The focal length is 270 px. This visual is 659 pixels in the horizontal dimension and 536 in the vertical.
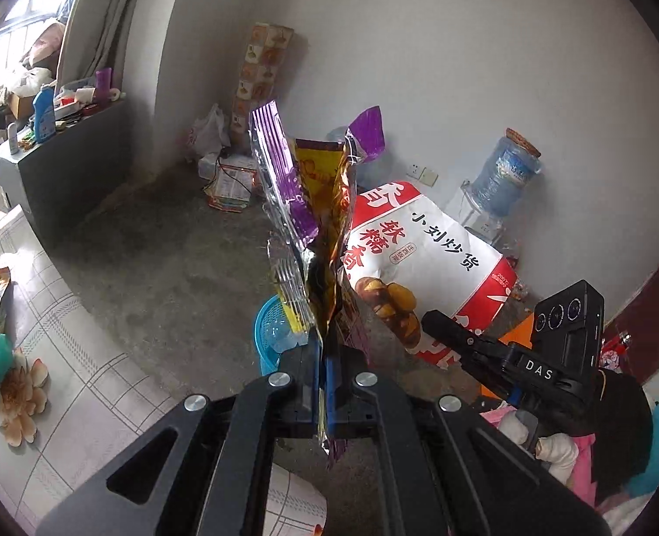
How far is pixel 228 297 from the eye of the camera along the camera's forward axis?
81.5 cm

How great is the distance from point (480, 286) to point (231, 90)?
5.011 feet

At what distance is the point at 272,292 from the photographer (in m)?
0.889

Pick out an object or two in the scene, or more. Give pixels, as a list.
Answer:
- dark cabinet (73, 159)
- water jug (505, 180)
- tiled table (60, 355)

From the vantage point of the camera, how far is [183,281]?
78.7 cm

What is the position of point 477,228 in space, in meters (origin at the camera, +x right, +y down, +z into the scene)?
(0.757, -0.196, 1.211)

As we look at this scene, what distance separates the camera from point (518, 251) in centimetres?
141.6

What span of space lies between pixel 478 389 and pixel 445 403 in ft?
3.583

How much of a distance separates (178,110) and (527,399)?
1.449 meters

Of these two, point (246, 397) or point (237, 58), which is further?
point (237, 58)

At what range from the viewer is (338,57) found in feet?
3.472

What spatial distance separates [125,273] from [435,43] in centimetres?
167.0

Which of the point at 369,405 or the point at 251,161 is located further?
the point at 251,161

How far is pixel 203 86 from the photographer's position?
1002 mm

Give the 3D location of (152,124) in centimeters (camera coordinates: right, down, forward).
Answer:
(-77.4, -62.4, 86.0)

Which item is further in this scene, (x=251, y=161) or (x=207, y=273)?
(x=251, y=161)

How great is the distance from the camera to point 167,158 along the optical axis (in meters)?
1.068

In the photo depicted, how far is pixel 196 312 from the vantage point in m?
0.736
